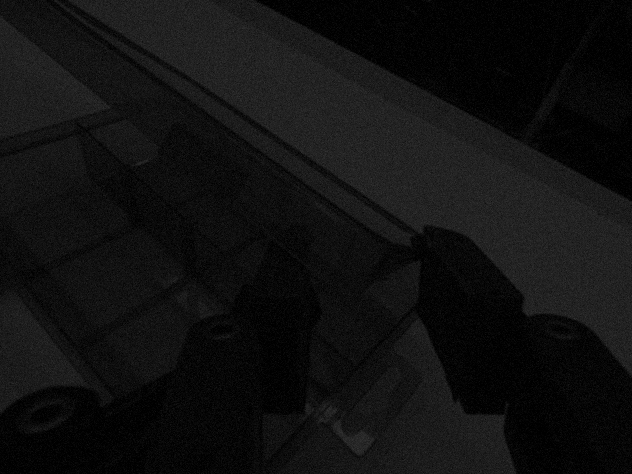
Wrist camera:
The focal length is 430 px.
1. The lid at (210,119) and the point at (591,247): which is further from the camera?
The point at (591,247).
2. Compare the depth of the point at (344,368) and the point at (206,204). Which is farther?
The point at (206,204).
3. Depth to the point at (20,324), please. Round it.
7 inches.
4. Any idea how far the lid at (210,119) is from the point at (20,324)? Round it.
6 inches.
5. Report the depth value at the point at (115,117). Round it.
10 inches.
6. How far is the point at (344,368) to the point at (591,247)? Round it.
9 inches.
